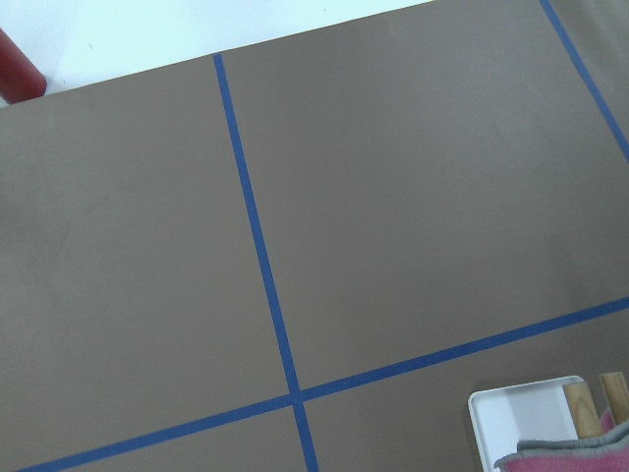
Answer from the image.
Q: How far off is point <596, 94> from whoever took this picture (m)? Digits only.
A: 0.508
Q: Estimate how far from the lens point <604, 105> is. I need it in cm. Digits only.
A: 50.3
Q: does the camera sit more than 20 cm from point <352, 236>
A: yes
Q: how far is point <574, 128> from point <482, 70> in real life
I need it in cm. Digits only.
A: 12.0
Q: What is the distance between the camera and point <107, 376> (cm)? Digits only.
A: 43.0
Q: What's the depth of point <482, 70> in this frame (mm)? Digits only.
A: 524
